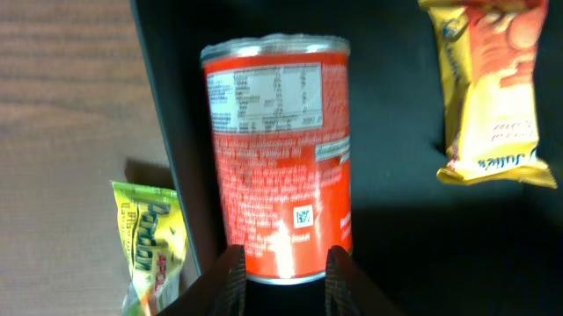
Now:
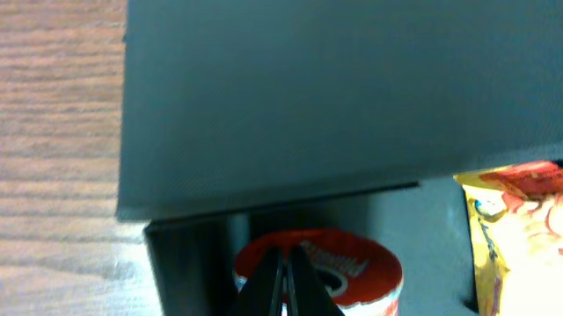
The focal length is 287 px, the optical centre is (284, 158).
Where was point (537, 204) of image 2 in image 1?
[497, 17]
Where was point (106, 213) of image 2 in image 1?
[105, 55]
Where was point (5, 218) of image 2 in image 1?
[18, 58]
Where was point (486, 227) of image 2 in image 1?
[451, 49]
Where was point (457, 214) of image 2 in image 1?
[429, 56]
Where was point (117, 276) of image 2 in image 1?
[117, 115]
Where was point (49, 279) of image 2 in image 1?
[60, 118]
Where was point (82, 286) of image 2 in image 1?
[88, 125]
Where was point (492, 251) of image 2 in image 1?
[456, 76]
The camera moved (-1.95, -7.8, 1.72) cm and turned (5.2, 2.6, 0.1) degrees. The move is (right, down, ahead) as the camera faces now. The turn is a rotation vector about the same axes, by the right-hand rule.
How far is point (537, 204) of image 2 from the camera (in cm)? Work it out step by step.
In image 1: (497, 17)
Lens distortion: small
Corrected for the turn = (497, 17) rotated by (-5.2, -2.6, -0.1) degrees = (470, 51)
Shift in y = 51 - 204 = -153 px
Pixels from centre = 51 - 158 = -107 px
Depth = (focal length · move down - pixels from centre · move ahead) / shift = (287 · (-7.8) - (-107) · 1.72) / (-153) = (-2238.6 - (-184.04)) / (-153) = -2054.56 / (-153) = 13.4 cm
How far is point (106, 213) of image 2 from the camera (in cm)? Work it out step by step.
In image 1: (105, 55)
Lens distortion: small
Corrected for the turn = (105, 55) rotated by (-5.2, -2.6, -0.1) degrees = (92, 81)
Shift in y = 81 - 213 = -132 px
Pixels from centre = 81 - 158 = -77 px
Depth = (focal length · move down - pixels from centre · move ahead) / shift = (287 · (-7.8) - (-77) · 1.72) / (-132) = (-2238.6 - (-132.44)) / (-132) = -2106.16 / (-132) = 16.0 cm
